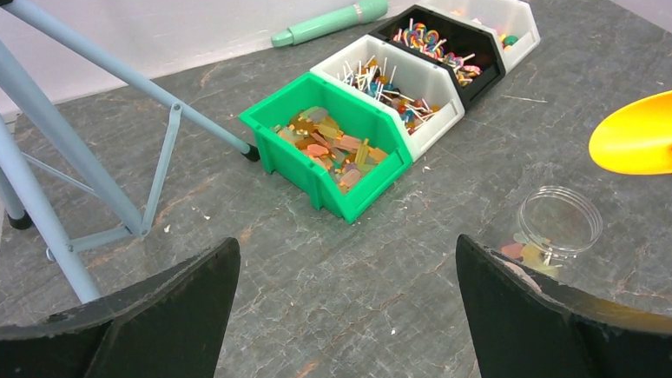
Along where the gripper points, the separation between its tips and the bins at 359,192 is 19.1 cm.
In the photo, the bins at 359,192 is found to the right of the gripper.
